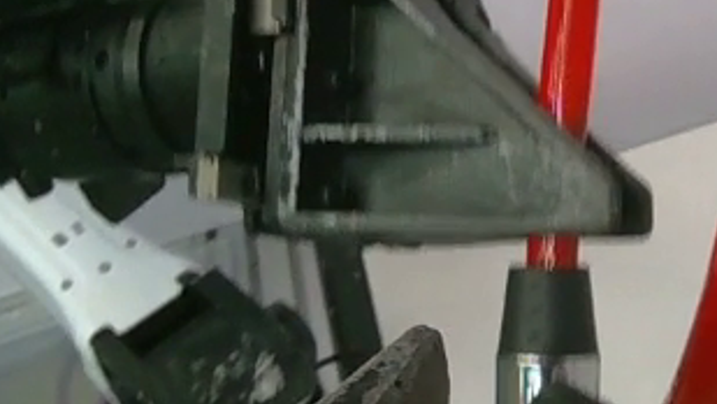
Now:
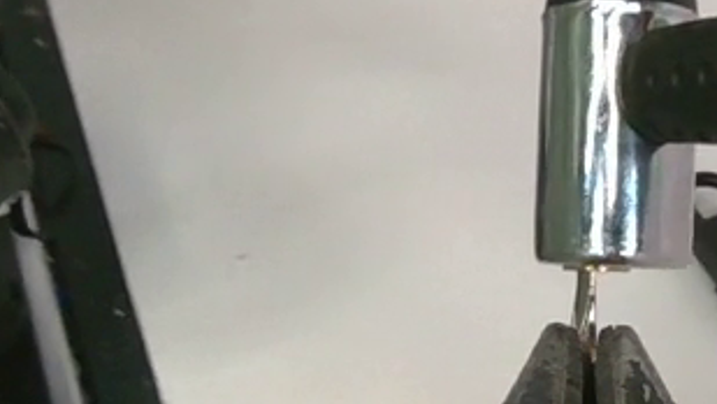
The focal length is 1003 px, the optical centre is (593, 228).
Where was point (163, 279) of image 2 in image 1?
out of view
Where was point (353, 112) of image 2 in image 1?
hidden
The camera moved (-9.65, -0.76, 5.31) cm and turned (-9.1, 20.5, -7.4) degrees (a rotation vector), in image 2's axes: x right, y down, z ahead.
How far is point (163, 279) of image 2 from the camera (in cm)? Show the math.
Same point in image 1: out of view, so can't triangulate
Depth ≈ 44.3 cm
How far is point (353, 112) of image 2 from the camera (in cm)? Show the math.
Same point in image 1: hidden, so can't triangulate
Depth ≈ 53.9 cm
